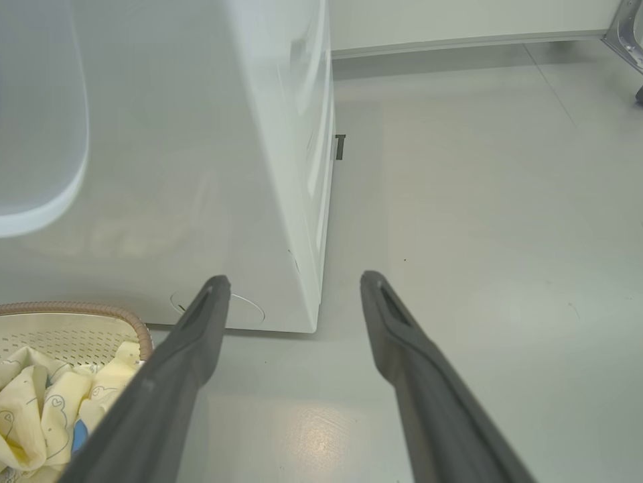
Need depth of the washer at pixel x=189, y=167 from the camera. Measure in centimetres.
19.4 cm.
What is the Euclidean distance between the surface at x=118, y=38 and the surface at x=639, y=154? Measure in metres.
0.750 m.
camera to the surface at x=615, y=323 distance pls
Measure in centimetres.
40.3 cm.
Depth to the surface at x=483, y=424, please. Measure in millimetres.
65 mm.
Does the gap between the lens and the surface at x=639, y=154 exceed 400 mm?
Yes.
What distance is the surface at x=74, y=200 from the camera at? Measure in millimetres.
229 mm.
